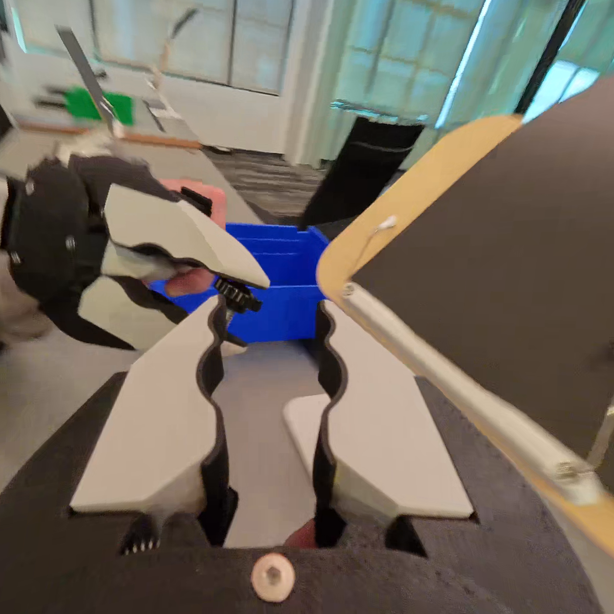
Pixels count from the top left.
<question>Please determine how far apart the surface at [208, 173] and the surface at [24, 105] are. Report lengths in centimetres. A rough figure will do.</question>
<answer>106</answer>
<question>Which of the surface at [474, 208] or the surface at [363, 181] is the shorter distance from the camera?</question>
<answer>surface at [474, 208]</answer>
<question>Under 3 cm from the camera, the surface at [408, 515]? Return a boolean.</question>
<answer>false</answer>
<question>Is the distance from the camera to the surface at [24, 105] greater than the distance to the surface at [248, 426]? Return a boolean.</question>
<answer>true</answer>
